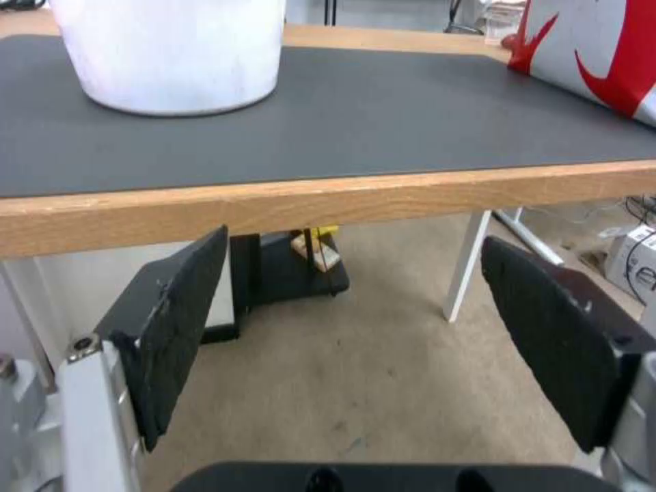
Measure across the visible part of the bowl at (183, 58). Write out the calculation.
Physical span ≈ 17.9 cm
Edge pixels: (70, 58), (279, 58)
Span in the image = 279 - 70 = 209 px
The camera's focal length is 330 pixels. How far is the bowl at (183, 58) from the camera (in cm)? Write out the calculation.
Distance = focal length * physical span / span in the image = 330 * 17.9 / 209 = 28.3 cm
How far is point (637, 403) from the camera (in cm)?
6.8
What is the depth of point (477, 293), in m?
1.403
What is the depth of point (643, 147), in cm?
33.0
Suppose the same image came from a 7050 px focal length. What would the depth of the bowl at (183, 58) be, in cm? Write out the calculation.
Distance = focal length * physical span / span in the image = 7050 * 17.9 / 209 = 603.8 cm
